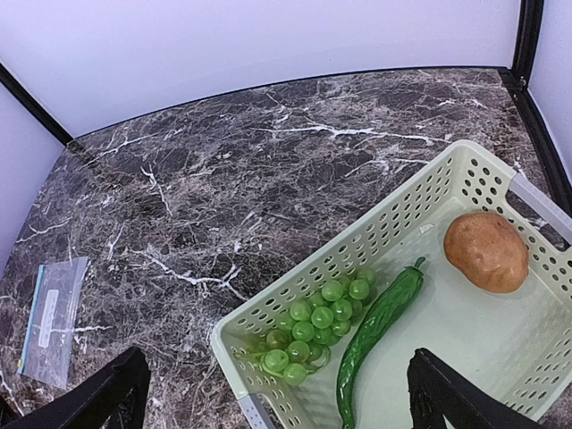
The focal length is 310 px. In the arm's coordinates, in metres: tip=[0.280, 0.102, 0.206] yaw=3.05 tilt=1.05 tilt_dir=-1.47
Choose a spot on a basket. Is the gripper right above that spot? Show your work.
Basket: pixel (507, 343)
Spot straight below the gripper: (343, 381)
Offset right in the picture ≈ 0.156 m
Offset up in the picture ≈ 0.008 m
Picture right, in the arm's axes = (cos(yaw), sin(yaw)) = (cos(3.05), sin(3.05)) = (-0.996, 0.091)
Picture up, in the arm's axes = (-sin(yaw), cos(yaw)) = (-0.091, -0.996)
Move = offset right * picture right + offset up * picture up = 0.156 * (-0.996, 0.091) + 0.008 * (-0.091, -0.996) = (-0.156, 0.006) m
New position = tip + move = (0.280, 0.102) + (-0.156, 0.006) = (0.124, 0.108) m
Distance to move = sqrt((-0.156)^2 + 0.006^2) = 0.156 m
Lined up (within 0.02 m)? 0.156 >= 0.02, so no
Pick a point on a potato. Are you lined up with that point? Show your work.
Potato: pixel (483, 246)
Spot straight below the gripper: (343, 381)
Offset right in the picture ≈ 0.138 m
Offset up in the picture ≈ 0.091 m
Picture right, in the arm's axes = (cos(yaw), sin(yaw)) = (cos(3.05), sin(3.05)) = (-0.996, 0.091)
Picture up, in the arm's axes = (-sin(yaw), cos(yaw)) = (-0.091, -0.996)
Move = offset right * picture right + offset up * picture up = 0.138 * (-0.996, 0.091) + 0.091 * (-0.091, -0.996) = (-0.146, -0.078) m
New position = tip + move = (0.280, 0.102) + (-0.146, -0.078) = (0.134, 0.024) m
Distance to move = sqrt((-0.146)^2 + (-0.078)^2) = 0.166 m
Lined up (within 0.02 m)? 0.166 >= 0.02, so no
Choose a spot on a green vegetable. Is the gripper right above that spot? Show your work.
Green vegetable: pixel (391, 303)
Spot straight below the gripper: (343, 381)
Offset right in the picture ≈ 0.048 m
Offset up in the picture ≈ 0.063 m
Picture right, in the arm's axes = (cos(yaw), sin(yaw)) = (cos(3.05), sin(3.05)) = (-0.996, 0.091)
Picture up, in the arm's axes = (-sin(yaw), cos(yaw)) = (-0.091, -0.996)
Move = offset right * picture right + offset up * picture up = 0.048 * (-0.996, 0.091) + 0.063 * (-0.091, -0.996) = (-0.054, -0.058) m
New position = tip + move = (0.280, 0.102) + (-0.054, -0.058) = (0.226, 0.044) m
Distance to move = sqrt((-0.054)^2 + (-0.058)^2) = 0.079 m
Lined up (within 0.02 m)? 0.079 >= 0.02, so no
